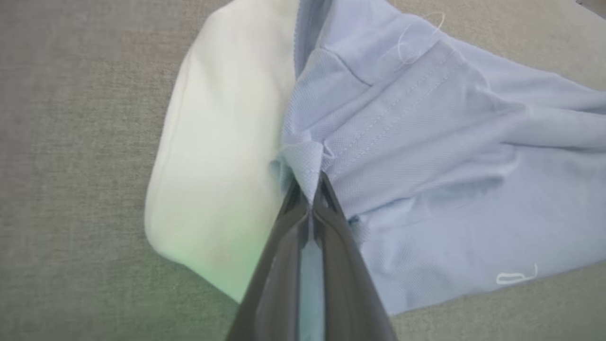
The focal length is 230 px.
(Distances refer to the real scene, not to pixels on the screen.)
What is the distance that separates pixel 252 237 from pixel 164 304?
1.80 inches

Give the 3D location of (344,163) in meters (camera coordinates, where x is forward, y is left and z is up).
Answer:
(0.114, -0.021, -0.001)

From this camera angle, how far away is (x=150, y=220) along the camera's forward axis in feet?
0.328

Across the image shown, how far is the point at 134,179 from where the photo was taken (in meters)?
0.103

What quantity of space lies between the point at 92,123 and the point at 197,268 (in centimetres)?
8.4

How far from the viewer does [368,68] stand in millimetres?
123

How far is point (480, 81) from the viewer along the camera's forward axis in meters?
0.130

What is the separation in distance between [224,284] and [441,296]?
114 mm

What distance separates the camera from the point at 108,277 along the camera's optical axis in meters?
0.092

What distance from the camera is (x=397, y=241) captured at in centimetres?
11.6

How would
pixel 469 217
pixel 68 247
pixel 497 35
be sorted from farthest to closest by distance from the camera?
1. pixel 497 35
2. pixel 469 217
3. pixel 68 247

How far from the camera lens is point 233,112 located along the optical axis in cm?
12.0

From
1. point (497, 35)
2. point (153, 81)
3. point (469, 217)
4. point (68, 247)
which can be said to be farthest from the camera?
point (497, 35)

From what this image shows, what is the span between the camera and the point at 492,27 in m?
0.206

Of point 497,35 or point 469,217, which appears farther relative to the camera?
point 497,35

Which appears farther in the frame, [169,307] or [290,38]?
[290,38]

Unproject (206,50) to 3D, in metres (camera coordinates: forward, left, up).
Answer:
(0.123, 0.052, 0.060)

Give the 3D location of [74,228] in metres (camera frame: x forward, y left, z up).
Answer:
(0.093, 0.097, -0.029)

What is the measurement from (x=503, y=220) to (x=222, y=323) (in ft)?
0.576

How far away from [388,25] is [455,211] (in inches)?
4.58

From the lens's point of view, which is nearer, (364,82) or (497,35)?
(364,82)

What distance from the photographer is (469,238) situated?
0.437ft

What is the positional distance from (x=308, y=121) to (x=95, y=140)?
3.92 inches
